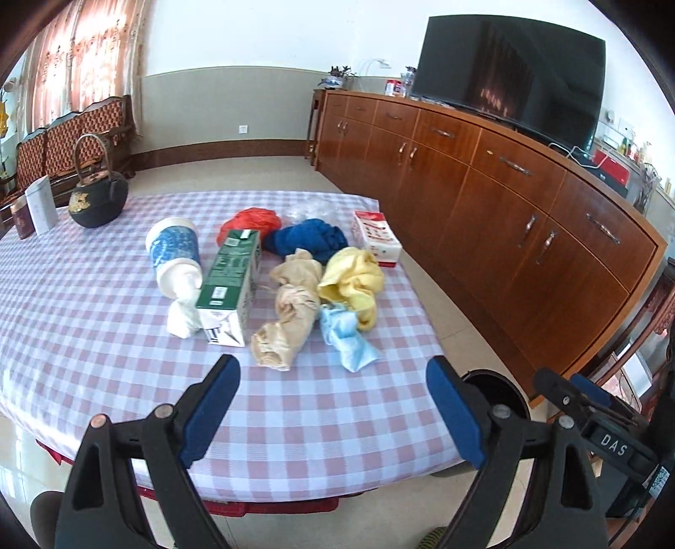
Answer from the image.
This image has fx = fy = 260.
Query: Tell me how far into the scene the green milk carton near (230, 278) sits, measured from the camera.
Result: Roughly 223 millimetres
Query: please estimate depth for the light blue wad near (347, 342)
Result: Roughly 215 millimetres
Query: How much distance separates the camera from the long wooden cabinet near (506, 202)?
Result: Roughly 727 millimetres
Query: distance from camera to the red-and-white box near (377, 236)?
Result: Roughly 367 millimetres
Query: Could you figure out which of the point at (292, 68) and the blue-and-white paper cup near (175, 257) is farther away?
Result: The point at (292, 68)
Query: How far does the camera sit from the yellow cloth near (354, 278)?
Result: Roughly 267 millimetres
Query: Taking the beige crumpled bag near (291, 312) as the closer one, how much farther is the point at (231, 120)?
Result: Roughly 1771 millimetres
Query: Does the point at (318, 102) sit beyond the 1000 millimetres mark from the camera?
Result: Yes
